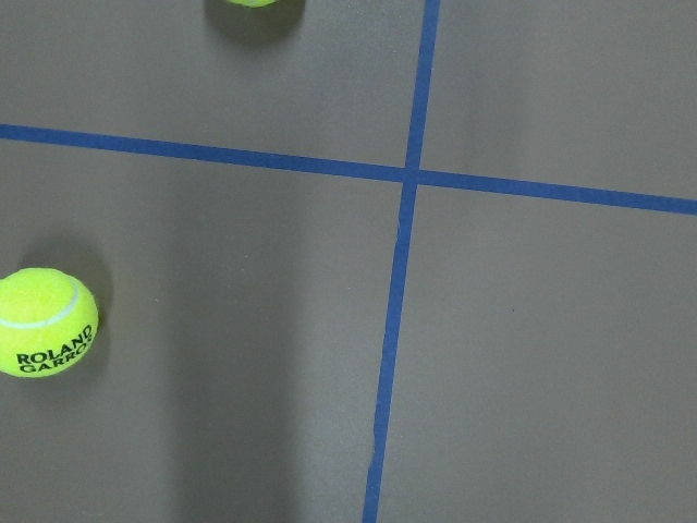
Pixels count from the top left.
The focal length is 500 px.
How much distance lies between the spot at pixel x=272, y=216 and the spot at pixel x=427, y=507, point to point? Give it in m.
0.236 metres
distance camera the spot at pixel x=64, y=89
Give it in m.
0.344 metres
What is the distance between the camera and the spot at pixel x=181, y=247? Give it in m.
0.350 metres
What distance is there between the spot at pixel x=80, y=109 and the spot at pixel x=101, y=467? Give it in m.
0.254 metres
Checking: how far is the spot at pixel x=101, y=467 from my camera right now? Give it in m.
0.361 metres
Camera distance of the spot at pixel x=272, y=216? Give it in m.
0.349 metres
